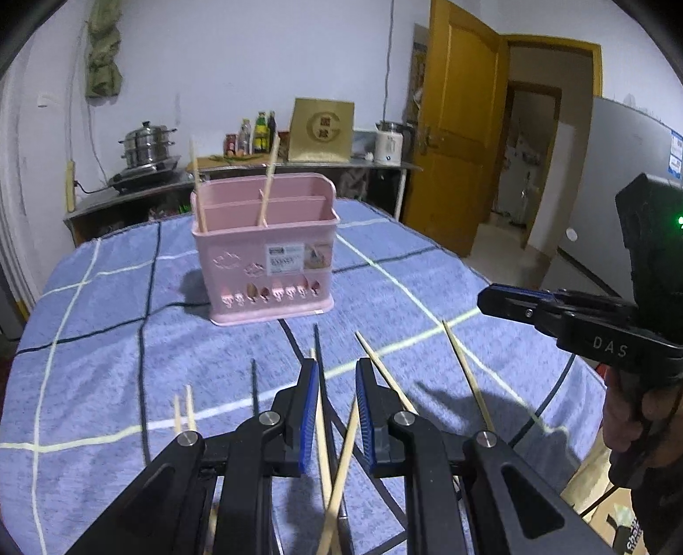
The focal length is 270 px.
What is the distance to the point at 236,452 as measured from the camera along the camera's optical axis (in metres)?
0.059

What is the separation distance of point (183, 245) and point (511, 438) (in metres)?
0.546

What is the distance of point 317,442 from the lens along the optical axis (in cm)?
17.8

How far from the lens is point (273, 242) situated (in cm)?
25.2

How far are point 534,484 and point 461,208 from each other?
2059 millimetres

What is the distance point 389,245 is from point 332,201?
221mm

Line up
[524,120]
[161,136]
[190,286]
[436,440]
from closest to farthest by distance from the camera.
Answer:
1. [436,440]
2. [190,286]
3. [161,136]
4. [524,120]

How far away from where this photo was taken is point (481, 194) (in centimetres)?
185.6

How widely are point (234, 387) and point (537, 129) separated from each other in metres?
4.339

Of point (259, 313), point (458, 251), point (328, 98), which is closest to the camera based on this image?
point (259, 313)

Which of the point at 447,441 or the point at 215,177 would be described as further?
the point at 215,177

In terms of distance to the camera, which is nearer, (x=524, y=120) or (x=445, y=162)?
(x=445, y=162)

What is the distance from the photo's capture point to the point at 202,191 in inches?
10.53

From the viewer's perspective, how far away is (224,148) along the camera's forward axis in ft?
4.369

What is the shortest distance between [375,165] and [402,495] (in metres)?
1.347

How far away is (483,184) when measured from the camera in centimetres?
180.9

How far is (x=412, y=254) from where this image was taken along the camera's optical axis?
458 millimetres

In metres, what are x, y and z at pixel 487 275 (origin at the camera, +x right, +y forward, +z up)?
(1.171, 1.949, 0.034)

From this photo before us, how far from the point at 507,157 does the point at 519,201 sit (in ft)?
2.617

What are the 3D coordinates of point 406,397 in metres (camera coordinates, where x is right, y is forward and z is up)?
(0.059, 0.221, -0.107)

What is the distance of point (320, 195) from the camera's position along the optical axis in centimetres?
30.8

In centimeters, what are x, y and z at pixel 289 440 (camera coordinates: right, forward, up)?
(-1.6, 7.0, -4.9)
